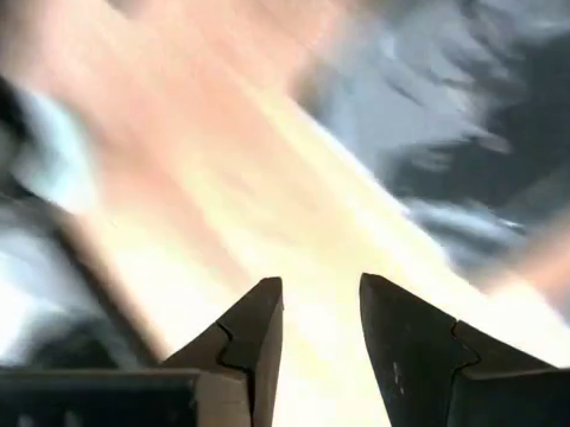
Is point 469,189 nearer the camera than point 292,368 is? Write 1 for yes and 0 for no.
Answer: 1
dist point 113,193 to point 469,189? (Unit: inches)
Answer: 12 inches
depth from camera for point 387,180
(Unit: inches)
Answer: 9 inches
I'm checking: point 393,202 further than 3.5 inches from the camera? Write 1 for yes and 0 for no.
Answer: 1
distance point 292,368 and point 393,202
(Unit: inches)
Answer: 6 inches
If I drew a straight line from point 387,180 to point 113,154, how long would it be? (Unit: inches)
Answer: 10 inches
